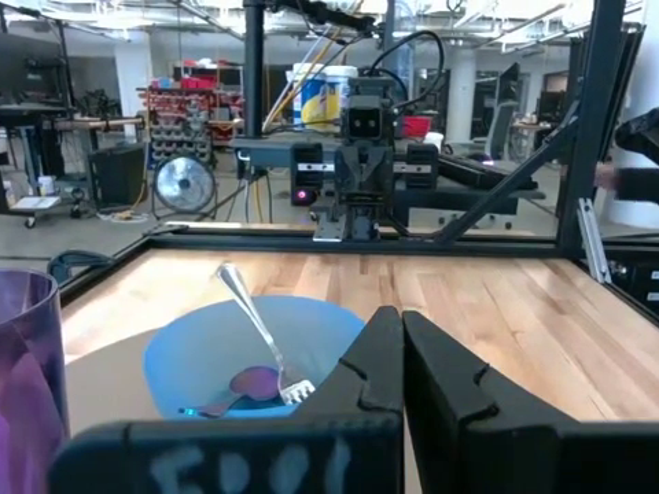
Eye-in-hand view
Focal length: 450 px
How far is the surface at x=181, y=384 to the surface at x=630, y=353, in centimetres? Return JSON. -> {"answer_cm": 43.5}
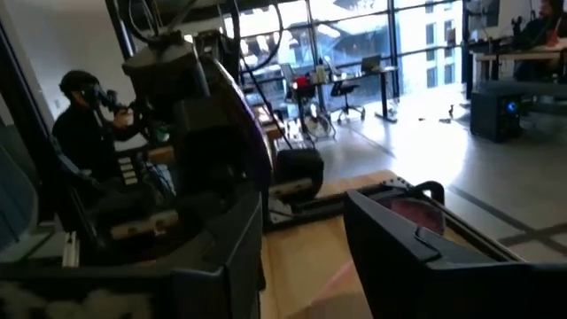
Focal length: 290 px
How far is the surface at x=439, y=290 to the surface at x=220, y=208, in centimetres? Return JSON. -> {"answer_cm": 20.0}
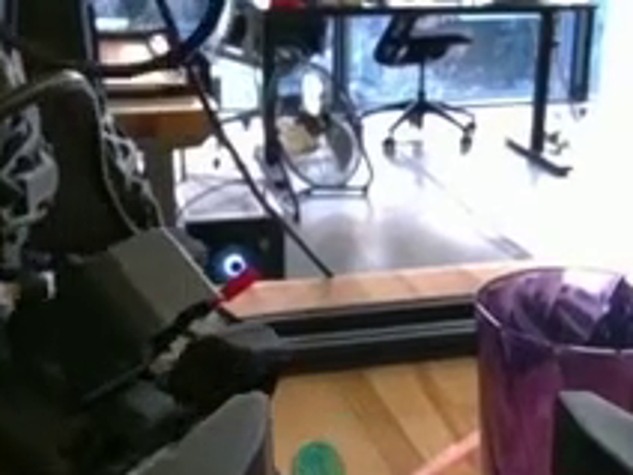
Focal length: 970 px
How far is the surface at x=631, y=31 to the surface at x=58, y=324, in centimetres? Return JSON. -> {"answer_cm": 488.2}
